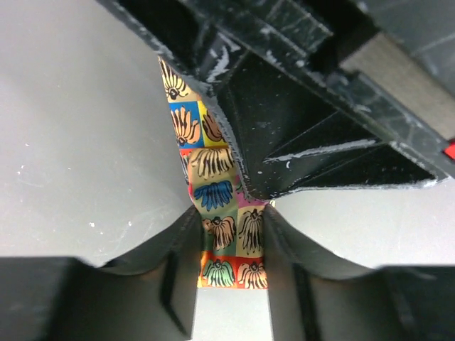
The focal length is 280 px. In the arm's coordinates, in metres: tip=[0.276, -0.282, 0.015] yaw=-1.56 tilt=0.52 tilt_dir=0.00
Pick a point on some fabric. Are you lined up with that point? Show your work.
Fabric: at (231, 257)
Going straight down, the gripper lands at: (232, 206)
Offset right in the picture ≈ -0.001 m
Offset up in the picture ≈ -0.015 m
Picture right, in the arm's axes = (cos(yaw), sin(yaw)) = (cos(-1.56), sin(-1.56)) = (0.011, -1.000)
Picture up, in the arm's axes = (-sin(yaw), cos(yaw)) = (1.000, 0.011)
Move = offset right × picture right + offset up × picture up = -0.001 × (0.011, -1.000) + (-0.015) × (1.000, 0.011) = (-0.015, 0.001) m
New position = tip + move = (0.276, -0.282) + (-0.015, 0.001) = (0.261, -0.281) m
Distance to move = √((-0.015)² + 0.001²) = 0.015 m
Lined up (within 0.02 m)? 0.015 < 0.02, so yes
